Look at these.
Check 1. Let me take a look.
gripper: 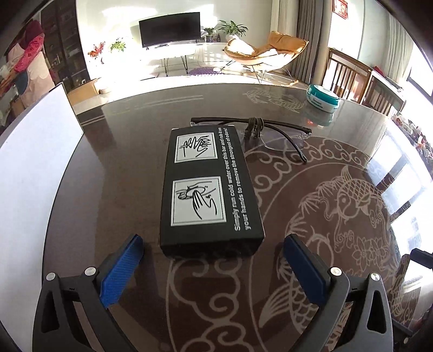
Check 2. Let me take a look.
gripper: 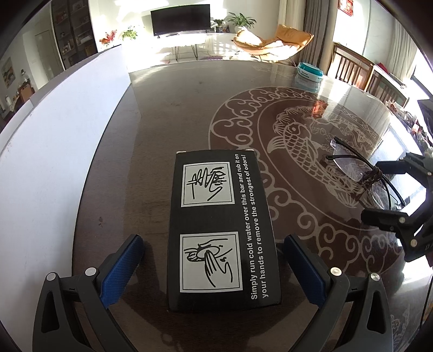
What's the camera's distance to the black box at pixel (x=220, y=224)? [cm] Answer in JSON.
{"estimate_cm": 9.1}
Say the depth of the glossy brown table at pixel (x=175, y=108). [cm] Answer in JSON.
{"estimate_cm": 20.1}
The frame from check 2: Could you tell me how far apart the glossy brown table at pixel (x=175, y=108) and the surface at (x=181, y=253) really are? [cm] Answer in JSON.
{"estimate_cm": 18.6}
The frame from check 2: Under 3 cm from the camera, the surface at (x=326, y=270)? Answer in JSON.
{"estimate": false}
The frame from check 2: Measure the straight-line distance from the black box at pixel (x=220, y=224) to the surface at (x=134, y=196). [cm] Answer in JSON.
{"estimate_cm": 8.2}
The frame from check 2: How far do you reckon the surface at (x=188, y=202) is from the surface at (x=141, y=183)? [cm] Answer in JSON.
{"estimate_cm": 6.2}
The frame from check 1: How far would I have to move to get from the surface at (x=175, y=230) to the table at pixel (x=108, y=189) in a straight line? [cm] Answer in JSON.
{"estimate_cm": 10.2}
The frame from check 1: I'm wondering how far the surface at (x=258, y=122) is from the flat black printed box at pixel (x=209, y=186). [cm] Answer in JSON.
{"estimate_cm": 9.4}
